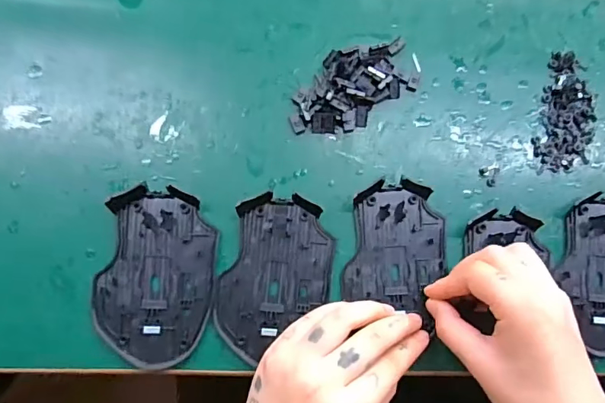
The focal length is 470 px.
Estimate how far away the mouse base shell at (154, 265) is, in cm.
30.8
